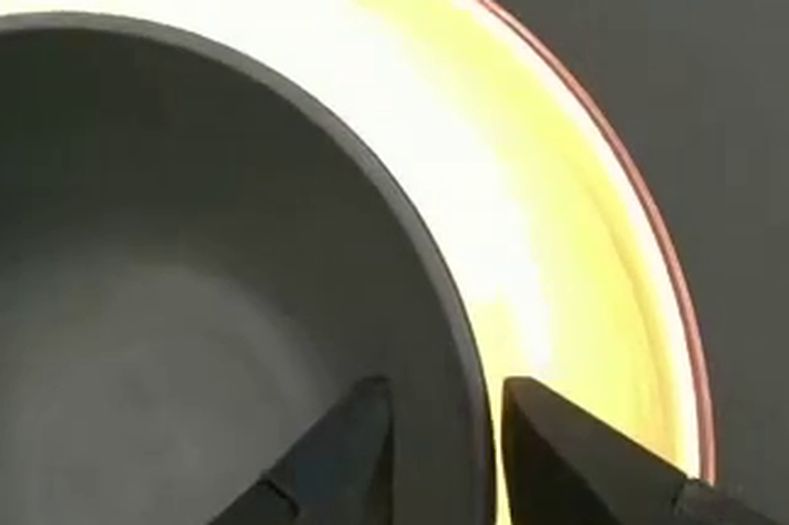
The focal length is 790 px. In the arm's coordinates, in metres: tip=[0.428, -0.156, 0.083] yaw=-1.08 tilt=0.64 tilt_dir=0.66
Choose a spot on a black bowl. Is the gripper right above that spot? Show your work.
Black bowl: pixel (32, 347)
Spot straight below the gripper: (453, 420)
Error right in the picture ≈ -0.085 m
Error up in the picture ≈ 0.019 m
Picture right, in the arm's axes = (cos(yaw), sin(yaw)) = (cos(-1.08), sin(-1.08)) = (0.471, -0.882)
Picture up, in the arm's axes = (-sin(yaw), cos(yaw)) = (0.882, 0.471)
Move = error right * picture right + error up * picture up = -0.085 * (0.471, -0.882) + 0.019 * (0.882, 0.471) = (-0.023, 0.084) m
Goal = tip + move = (0.428, -0.156) + (-0.023, 0.084) = (0.405, -0.072) m
Distance to move = sqrt((-0.023)^2 + 0.084^2) = 0.087 m
Lined up (within 0.02 m)? 0.087 >= 0.02, so no
